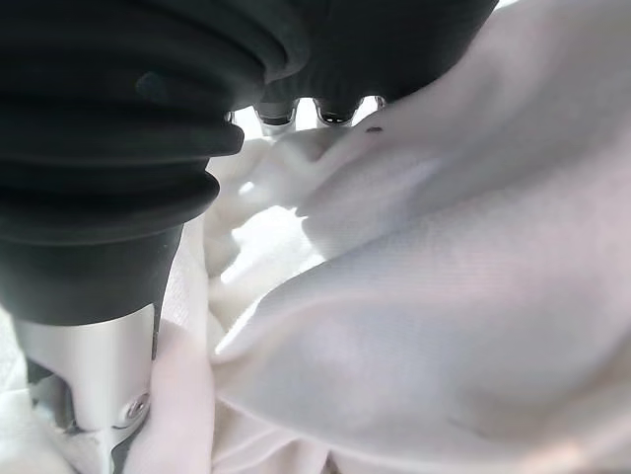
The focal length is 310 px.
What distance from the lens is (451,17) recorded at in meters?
0.081

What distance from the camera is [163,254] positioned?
0.243 feet

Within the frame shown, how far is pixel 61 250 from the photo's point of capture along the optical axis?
0.198ft

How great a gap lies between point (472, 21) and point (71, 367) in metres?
0.134

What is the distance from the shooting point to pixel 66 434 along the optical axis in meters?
0.083

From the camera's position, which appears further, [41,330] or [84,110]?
[41,330]

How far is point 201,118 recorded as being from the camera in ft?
0.198

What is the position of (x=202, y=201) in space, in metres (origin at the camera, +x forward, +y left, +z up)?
(0.070, 0.022, 0.011)

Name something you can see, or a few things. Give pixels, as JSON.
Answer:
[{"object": "white cloth", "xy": [423, 296]}]

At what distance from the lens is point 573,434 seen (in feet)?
0.277

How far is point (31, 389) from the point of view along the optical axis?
80 millimetres

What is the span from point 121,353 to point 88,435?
2.7 cm

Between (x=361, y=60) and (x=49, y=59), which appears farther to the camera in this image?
(x=361, y=60)

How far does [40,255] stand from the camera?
0.060m

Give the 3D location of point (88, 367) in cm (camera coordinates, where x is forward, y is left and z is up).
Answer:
(7.6, 5.2, -2.8)

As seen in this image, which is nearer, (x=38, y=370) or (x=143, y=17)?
(x=143, y=17)
